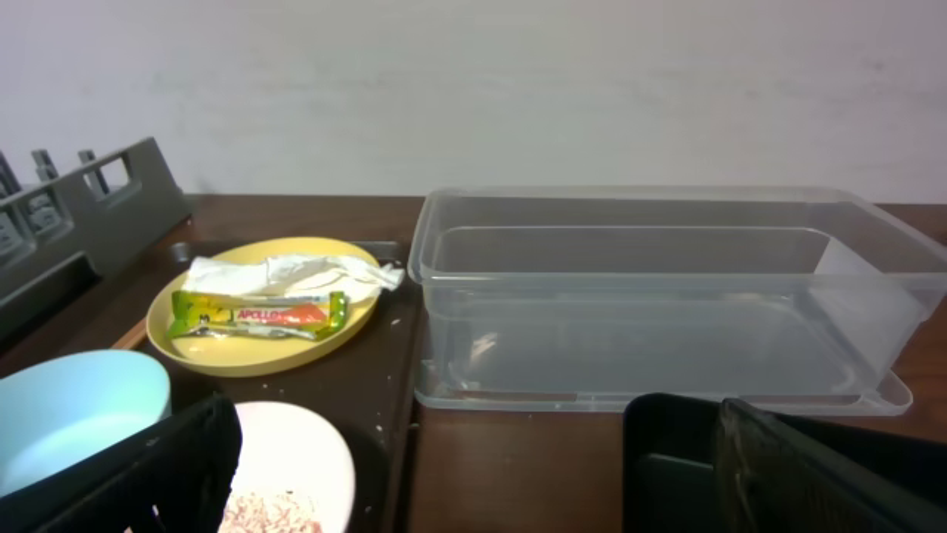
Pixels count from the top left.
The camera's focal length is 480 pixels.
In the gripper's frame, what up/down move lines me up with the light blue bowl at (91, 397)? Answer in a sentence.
The TCP, moving up or down in the end effector's frame to center on the light blue bowl at (91, 397), needs to go 127 mm down.

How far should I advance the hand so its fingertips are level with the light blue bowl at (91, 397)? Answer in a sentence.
Ignoring sideways offset, the light blue bowl is ahead of the fingertips along the gripper's pointing direction by 161 mm.

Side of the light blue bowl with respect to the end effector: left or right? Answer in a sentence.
To line up with the light blue bowl, the gripper must shift left.

